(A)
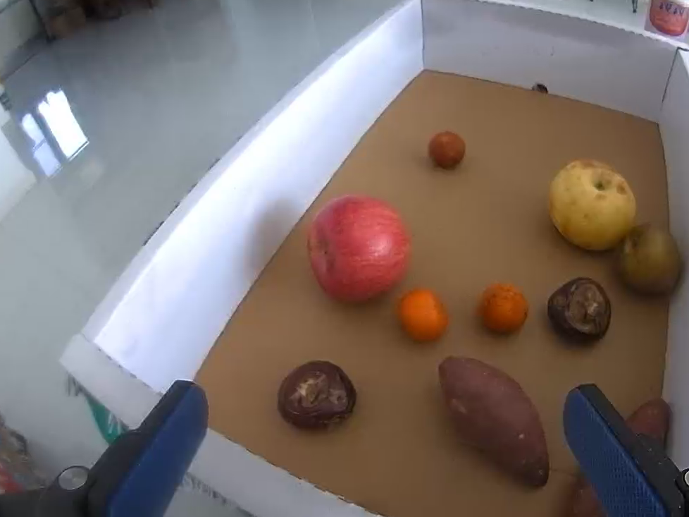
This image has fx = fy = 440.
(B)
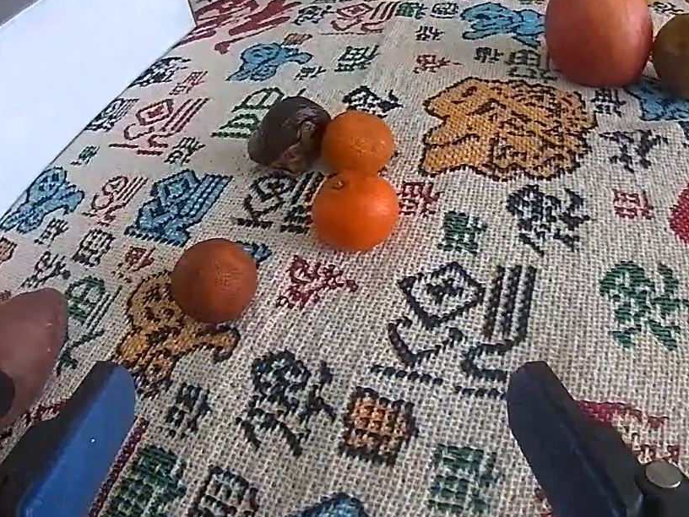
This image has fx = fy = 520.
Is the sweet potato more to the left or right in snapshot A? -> Right.
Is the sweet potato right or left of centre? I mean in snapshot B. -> Left.
